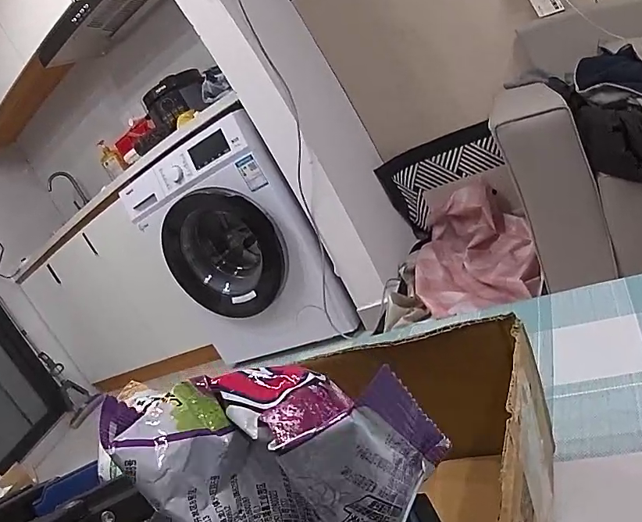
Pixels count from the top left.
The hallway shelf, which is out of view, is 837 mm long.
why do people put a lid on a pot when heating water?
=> The lid keeps heat in, so the water boils faster.
How far away from the viewer does the purple snack bag at 273,473 sit? (Unit: metres) Reply in plain English.
=> The picture puts the purple snack bag at 273,473 at a depth of 0.09 metres.
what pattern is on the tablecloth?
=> checked / plaid
Compared with the point at 273,14, is the point at 82,223 closer to the camera? True or false?
=> False.
How far away does the point at 459,406 sit from the point where this was shot? (Unit: metres) Reply in plain English.
=> The point at 459,406 is at a depth of 0.29 metres.
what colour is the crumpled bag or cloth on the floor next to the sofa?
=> light pink
Estimate the distance between the camera and the point at 219,352. (Unit: metres) Reply in plain English.
=> From where the picture was taken, the point at 219,352 is about 2.23 metres away.
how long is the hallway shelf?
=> The hallway shelf is 837 mm long.
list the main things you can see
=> washing machine, sofa, cardboard box, snack packets, tap, counter
